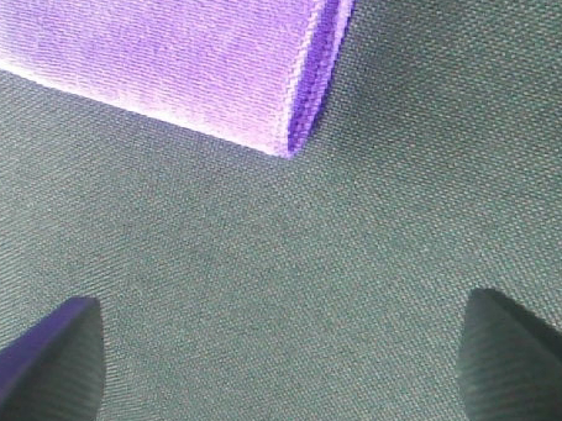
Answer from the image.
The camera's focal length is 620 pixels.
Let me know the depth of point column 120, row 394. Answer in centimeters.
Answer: 31.5
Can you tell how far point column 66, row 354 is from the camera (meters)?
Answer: 0.102
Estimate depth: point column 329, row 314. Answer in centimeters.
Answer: 26.4
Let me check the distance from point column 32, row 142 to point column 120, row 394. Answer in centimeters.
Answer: 13.2
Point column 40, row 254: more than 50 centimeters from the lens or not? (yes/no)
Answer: no
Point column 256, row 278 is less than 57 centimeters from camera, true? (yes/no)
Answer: yes
